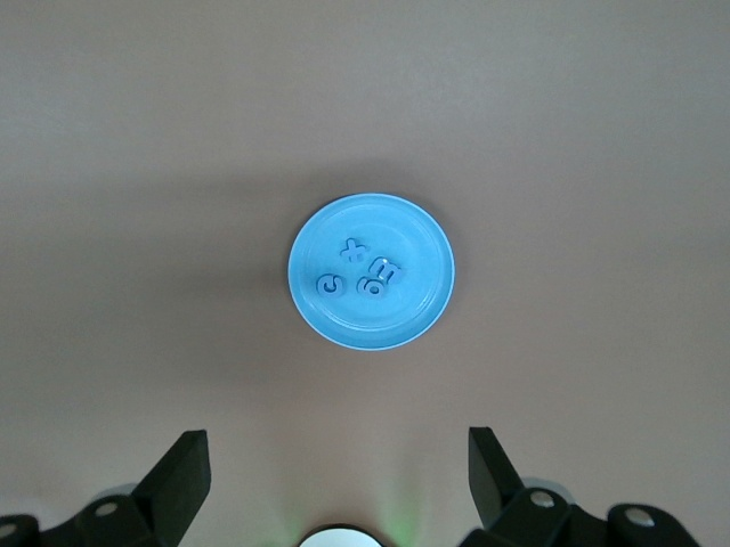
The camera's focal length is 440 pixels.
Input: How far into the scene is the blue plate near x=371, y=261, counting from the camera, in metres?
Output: The camera is 0.538 m from the blue plate near x=371, y=261.
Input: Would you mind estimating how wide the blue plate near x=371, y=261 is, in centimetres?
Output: The blue plate near x=371, y=261: about 19.6 cm.
